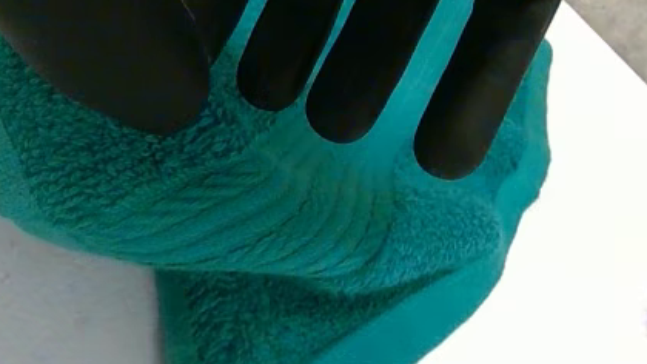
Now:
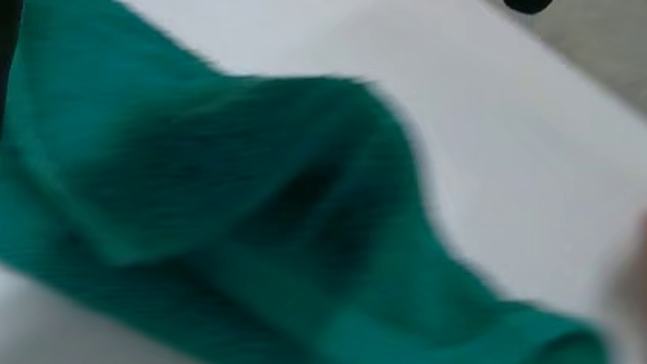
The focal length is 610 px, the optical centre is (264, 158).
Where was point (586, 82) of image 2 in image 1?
out of view
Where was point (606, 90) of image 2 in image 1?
out of view
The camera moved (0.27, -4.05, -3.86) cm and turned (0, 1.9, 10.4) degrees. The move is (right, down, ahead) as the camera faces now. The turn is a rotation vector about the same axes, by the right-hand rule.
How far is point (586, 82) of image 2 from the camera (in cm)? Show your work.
Match in image 1: out of view, so can't triangulate
Depth: about 60.6 cm
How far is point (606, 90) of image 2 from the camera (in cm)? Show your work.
Match in image 1: out of view, so can't triangulate
Depth: about 61.8 cm
